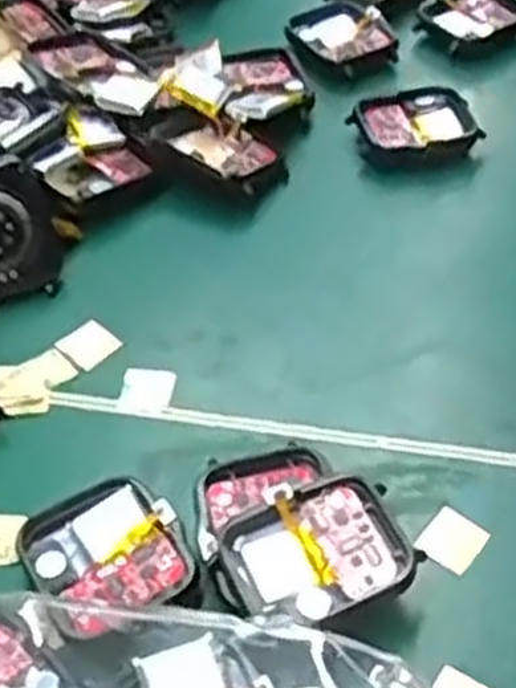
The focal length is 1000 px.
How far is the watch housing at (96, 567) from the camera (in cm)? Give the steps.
Endpoints: (30, 582), (177, 521)
Real size ≈ 4.1 cm
Size in pixels = sqrt((177 - 30)^2 + (582 - 521)^2) = 159 px
Depth = focal length * real size / size in pixels = 1000 * 4.1 / 159 = 25.8 cm
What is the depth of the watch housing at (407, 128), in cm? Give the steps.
Endpoints: (358, 141), (475, 118)
Real size ≈ 4.6 cm
Size in pixels = sqrt((475 - 358)^2 + (141 - 118)^2) = 119 px
Depth = focal length * real size / size in pixels = 1000 * 4.6 / 119 = 38.7 cm
